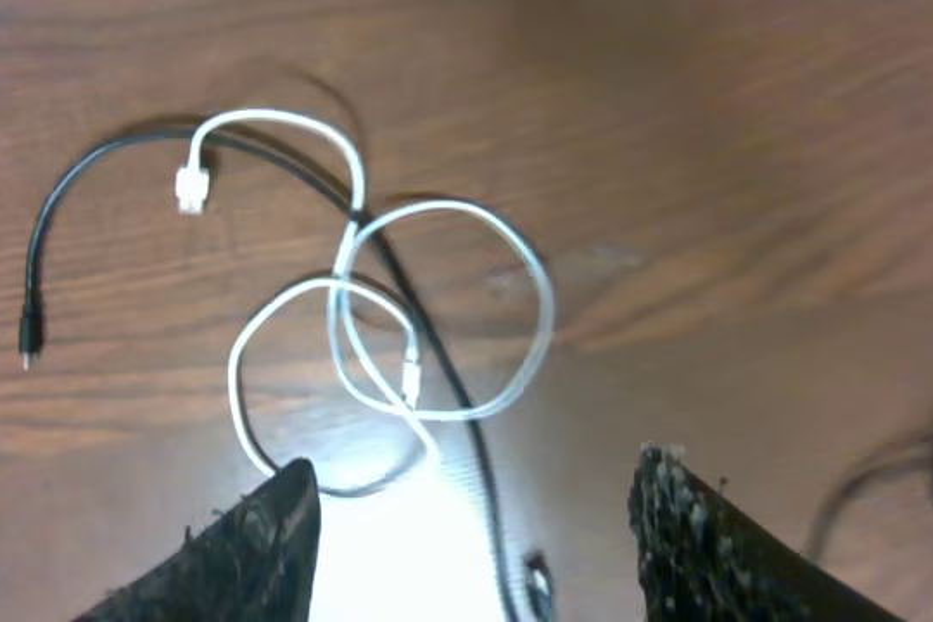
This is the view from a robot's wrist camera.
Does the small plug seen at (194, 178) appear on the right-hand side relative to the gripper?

No.

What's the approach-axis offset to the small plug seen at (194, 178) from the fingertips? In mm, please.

Approximately 213 millimeters.

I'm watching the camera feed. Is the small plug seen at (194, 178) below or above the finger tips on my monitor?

Above.

